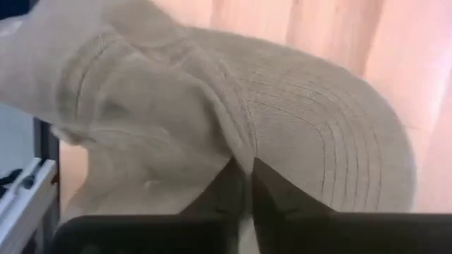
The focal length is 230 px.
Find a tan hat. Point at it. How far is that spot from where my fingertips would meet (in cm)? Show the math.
Where the fingertips would meet: at (247, 167), depth: about 10.9 cm
Tan hat: at (176, 97), depth: about 13.0 cm
Ahead = object depth - fingertip depth = 13.0 - 10.9 = 2.1 cm
Right of the fingertips: about -3.8 cm
Down from the fingertips: about -3.6 cm
Total distance = sqrt(ahead^2 + right^2 + down^2) = sqrt(2.1^2 + (-3.8)^2 + (-3.6)^2) = 5.6 cm
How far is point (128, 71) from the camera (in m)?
0.131
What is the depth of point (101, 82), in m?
0.131
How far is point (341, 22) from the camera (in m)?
0.132
